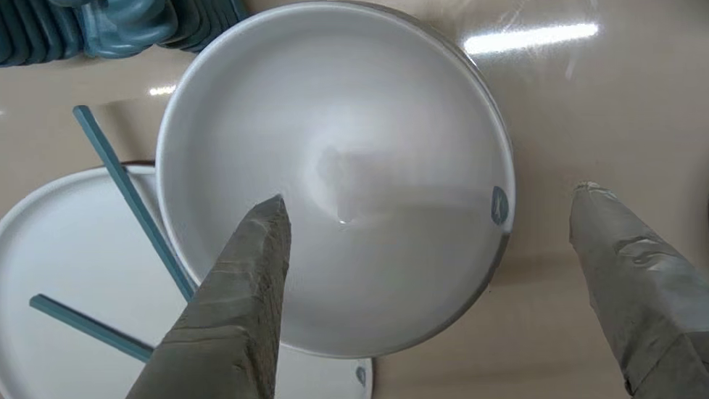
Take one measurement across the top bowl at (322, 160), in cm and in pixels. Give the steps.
Actual size ≈ 11.9 cm
Edge pixels: (193, 62), (486, 283)
Size in the image = √((486 − 193)² + (283 − 62)²) = 367 px
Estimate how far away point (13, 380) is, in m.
0.302
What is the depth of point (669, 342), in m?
0.078
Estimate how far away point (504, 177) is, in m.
0.155
